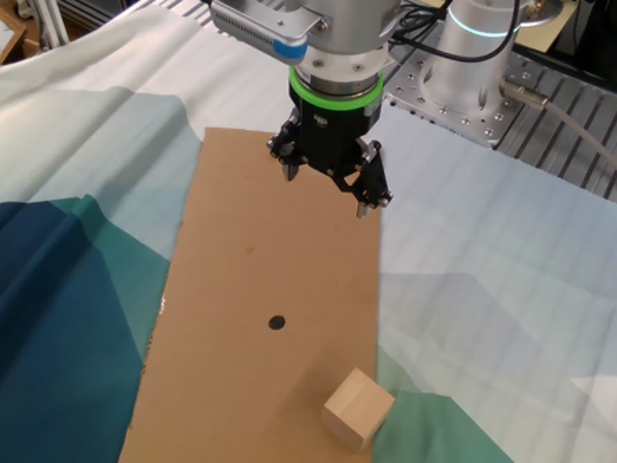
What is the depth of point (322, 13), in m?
0.493
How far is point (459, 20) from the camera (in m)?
1.028
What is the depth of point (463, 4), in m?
1.004
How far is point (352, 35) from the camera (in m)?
0.508
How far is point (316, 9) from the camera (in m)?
0.492
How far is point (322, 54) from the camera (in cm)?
52.6
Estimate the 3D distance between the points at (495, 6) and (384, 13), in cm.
53.0
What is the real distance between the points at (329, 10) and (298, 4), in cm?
2.9
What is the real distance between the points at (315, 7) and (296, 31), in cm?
4.0
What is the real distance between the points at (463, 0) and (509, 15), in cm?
7.6
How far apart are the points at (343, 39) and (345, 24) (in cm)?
1.5
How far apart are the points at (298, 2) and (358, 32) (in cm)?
5.3
